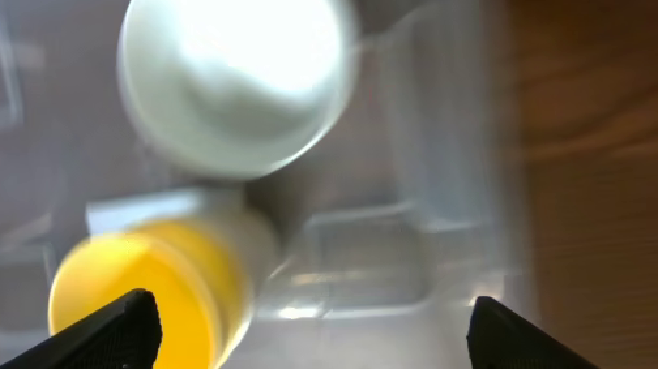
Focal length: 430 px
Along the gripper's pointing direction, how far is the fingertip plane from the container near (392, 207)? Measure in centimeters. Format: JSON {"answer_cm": 17.0}
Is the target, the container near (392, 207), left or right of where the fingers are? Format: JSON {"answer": "right"}
